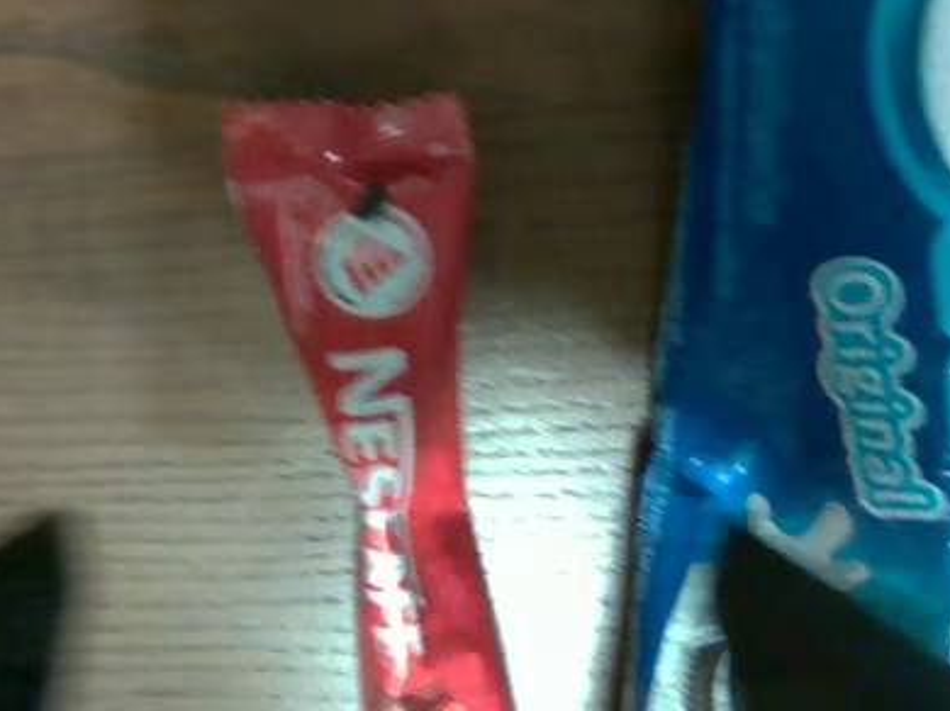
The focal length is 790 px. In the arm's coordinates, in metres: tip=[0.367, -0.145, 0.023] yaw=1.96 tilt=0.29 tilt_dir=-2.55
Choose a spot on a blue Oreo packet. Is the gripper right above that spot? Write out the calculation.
Blue Oreo packet: at (909, 271)
Spot straight below the gripper: (385, 479)
Gap right in the image ≈ 0.059 m
Gap up in the image ≈ 0.035 m
Image right, in the arm's axes = (cos(yaw), sin(yaw)) = (cos(1.96), sin(1.96)) = (-0.379, 0.925)
Image up, in the arm's axes = (-sin(yaw), cos(yaw)) = (-0.925, -0.379)
Move = gap right · image right + gap up · image up = 0.059 · (-0.379, 0.925) + 0.035 · (-0.925, -0.379) = (-0.055, 0.041) m
Goal = tip + move = (0.367, -0.145) + (-0.055, 0.041) = (0.312, -0.104) m
Distance to move = √((-0.055)² + 0.041²) = 0.069 m
Lined up (within 0.02 m)? 0.069 ≥ 0.02, so no
